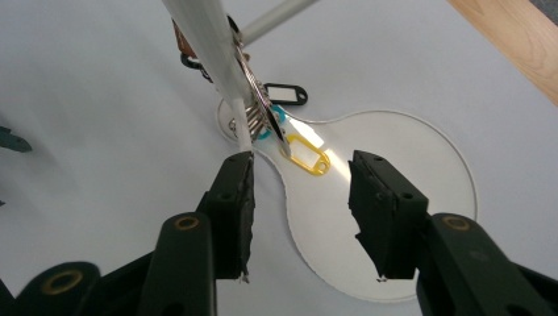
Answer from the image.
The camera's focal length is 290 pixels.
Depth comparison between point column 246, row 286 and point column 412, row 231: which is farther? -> point column 246, row 286
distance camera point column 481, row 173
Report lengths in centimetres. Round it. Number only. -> 27
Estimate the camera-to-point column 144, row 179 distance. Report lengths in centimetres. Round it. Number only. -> 27
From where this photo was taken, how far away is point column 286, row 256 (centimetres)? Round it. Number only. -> 26
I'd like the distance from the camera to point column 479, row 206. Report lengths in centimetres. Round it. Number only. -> 26
